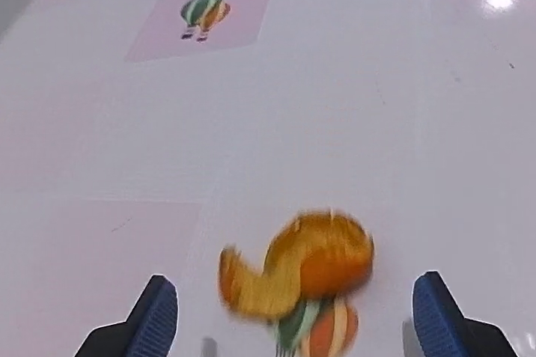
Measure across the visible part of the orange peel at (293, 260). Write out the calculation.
Actual span ~ 2.5 cm
Edge pixels: (281, 230), (309, 299)
Span in the image = sqrt((309 - 281)**2 + (299 - 230)**2) = 74 px
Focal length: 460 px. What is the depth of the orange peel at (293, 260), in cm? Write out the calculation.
Depth = focal length * actual span / span in the image = 460 * 2.5 / 74 = 15.5 cm
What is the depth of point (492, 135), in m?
0.177
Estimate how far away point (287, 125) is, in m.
0.209
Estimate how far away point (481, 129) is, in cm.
18.0
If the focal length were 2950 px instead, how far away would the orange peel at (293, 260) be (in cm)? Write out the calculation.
Depth = focal length * actual span / span in the image = 2950 * 2.5 / 74 = 99.7 cm
